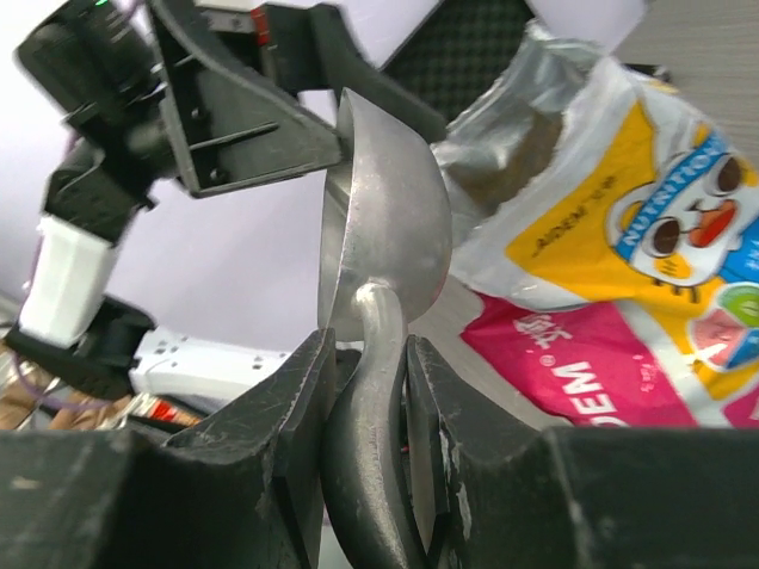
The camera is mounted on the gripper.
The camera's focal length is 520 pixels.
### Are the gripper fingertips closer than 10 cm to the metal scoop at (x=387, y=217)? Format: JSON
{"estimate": true}

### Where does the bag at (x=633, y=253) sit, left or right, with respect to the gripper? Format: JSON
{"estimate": "right"}

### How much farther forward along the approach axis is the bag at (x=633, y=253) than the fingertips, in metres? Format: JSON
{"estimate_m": 0.131}

